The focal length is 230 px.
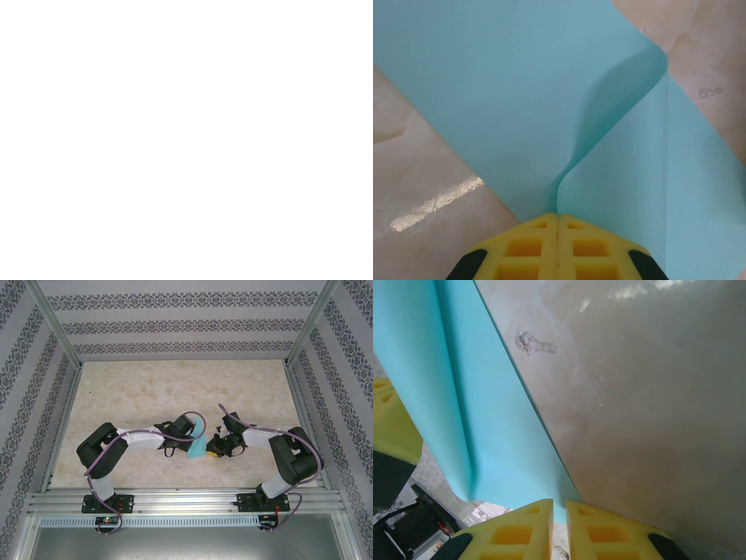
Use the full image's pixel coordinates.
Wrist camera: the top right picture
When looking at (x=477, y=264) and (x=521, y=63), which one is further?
(x=521, y=63)

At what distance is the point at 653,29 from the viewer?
4.22 inches

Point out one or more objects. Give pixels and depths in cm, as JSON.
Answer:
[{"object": "sheet", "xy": [519, 87], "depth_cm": 9.8}]

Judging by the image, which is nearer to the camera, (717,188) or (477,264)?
(477,264)

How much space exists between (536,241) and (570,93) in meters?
0.061

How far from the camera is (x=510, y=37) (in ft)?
0.320

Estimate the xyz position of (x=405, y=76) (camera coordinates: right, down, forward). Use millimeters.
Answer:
(-60, -26, 91)

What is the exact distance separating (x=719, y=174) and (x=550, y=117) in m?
0.087

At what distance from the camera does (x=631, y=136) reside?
100mm

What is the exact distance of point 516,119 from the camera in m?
0.098

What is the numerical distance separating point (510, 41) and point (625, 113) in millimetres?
59

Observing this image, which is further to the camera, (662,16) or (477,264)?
(662,16)

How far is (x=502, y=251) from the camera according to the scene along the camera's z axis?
0.209 ft

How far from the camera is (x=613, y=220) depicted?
3.85 inches

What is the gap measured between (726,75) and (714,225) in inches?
2.91

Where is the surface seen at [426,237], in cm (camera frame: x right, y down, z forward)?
(-5.2, 3.8, 9.2)

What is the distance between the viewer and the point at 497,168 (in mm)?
96

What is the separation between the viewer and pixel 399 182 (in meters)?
0.091
